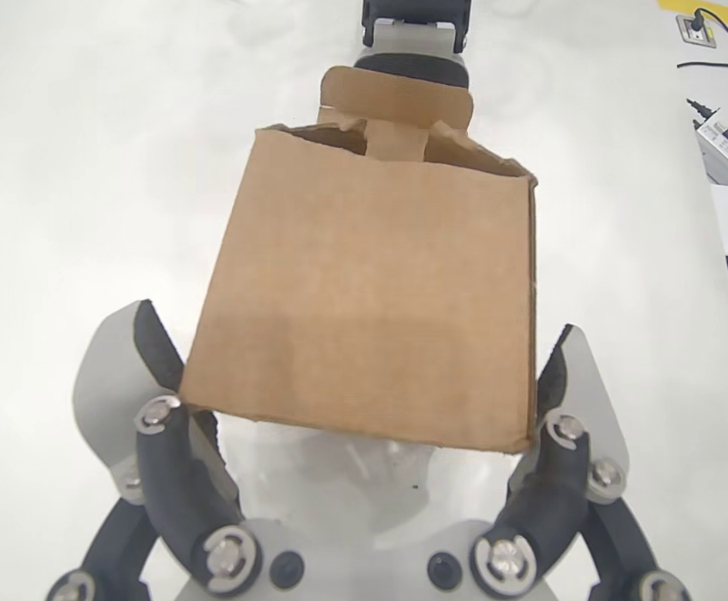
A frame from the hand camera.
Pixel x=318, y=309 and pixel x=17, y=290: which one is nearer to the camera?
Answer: Pixel x=318, y=309
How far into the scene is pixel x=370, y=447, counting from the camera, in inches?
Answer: 6.2 inches
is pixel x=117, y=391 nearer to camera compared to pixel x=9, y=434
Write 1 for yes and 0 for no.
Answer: 1
